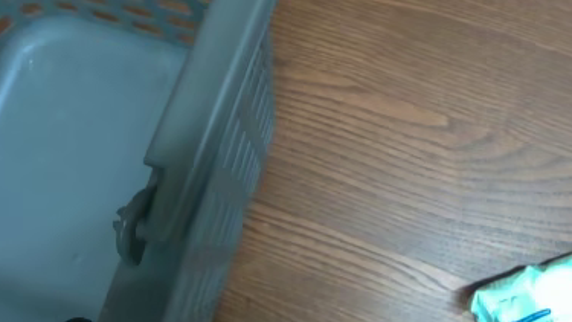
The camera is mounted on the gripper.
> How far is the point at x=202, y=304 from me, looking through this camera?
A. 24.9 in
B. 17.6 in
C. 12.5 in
C.
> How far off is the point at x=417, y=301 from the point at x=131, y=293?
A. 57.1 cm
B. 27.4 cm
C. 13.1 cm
B.
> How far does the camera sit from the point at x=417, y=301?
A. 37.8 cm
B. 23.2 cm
A.
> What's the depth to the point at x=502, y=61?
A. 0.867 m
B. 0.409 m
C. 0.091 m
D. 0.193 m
B.
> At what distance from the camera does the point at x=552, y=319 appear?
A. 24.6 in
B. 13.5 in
B.
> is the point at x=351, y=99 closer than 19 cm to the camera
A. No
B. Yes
A.
